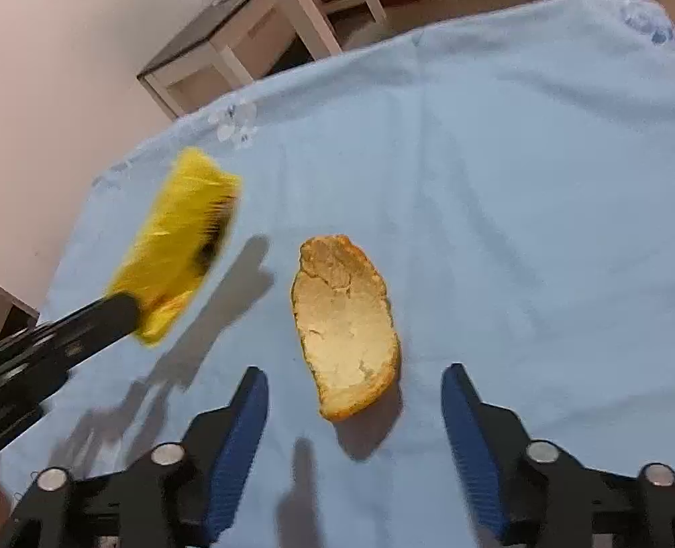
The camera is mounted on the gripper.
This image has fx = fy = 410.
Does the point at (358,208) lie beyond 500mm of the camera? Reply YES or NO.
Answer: NO.
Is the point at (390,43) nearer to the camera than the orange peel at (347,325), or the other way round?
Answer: The orange peel at (347,325).
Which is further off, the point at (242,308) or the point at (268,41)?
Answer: The point at (268,41).
